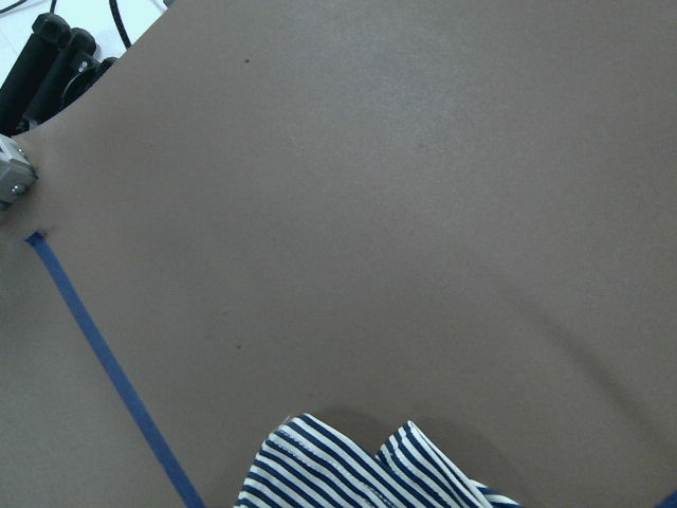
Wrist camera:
The camera sees pixel (313, 92) at a depth of 12 inches.
The distance from the camera to pixel (634, 109) is 9 inches.
From where the picture was taken, pixel (193, 241) is about 12 inches away.
The distance between the camera and pixel (291, 393) comes out to 10 inches.
Pixel (253, 404) sits 11 inches from the camera.
The straight-line distance between pixel (515, 111) and pixel (253, 404) is 8 inches.
The vector from pixel (290, 268) to pixel (313, 92) has a length of 4 inches.
The distance from pixel (193, 241) to pixel (291, 393) is 4 inches.
